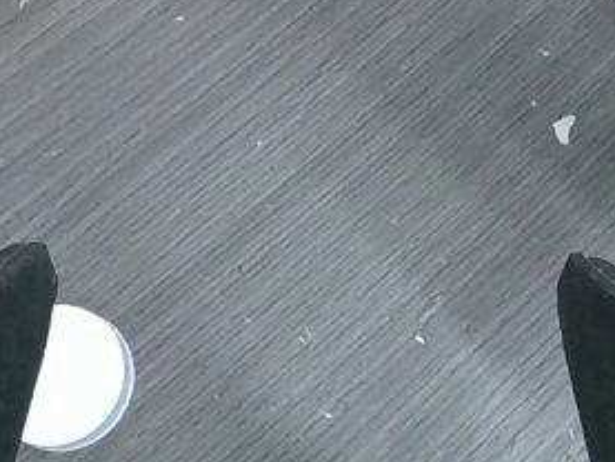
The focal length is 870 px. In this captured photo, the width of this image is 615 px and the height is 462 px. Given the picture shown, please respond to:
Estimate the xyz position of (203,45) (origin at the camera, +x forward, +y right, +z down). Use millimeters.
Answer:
(284, -34, -61)

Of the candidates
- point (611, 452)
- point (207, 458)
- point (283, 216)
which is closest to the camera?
point (611, 452)

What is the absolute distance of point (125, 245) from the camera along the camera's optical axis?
265 millimetres

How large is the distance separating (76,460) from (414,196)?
12.4 centimetres

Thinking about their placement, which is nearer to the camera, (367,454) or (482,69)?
(367,454)

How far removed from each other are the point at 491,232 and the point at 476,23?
0.238 feet

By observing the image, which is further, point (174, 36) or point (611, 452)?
point (174, 36)

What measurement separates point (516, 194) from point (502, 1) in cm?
6.9

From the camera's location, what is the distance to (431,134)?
0.275 metres

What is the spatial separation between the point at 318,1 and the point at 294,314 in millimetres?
106

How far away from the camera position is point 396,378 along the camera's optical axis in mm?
254

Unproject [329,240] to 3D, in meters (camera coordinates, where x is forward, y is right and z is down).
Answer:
(0.265, 0.007, 0.003)

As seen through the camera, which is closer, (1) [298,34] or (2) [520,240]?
(2) [520,240]

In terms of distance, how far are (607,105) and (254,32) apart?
0.385ft

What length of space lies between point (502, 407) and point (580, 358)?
116 mm

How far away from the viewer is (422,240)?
265 mm

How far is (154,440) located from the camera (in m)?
0.249

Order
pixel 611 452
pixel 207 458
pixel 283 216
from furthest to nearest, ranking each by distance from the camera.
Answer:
pixel 283 216 → pixel 207 458 → pixel 611 452

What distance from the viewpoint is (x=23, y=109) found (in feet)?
0.911

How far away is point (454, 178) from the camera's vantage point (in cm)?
27.0

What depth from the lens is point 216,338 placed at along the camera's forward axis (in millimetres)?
257

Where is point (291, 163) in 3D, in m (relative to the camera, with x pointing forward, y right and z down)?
(0.273, -0.005, -0.021)

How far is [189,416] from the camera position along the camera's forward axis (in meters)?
0.251
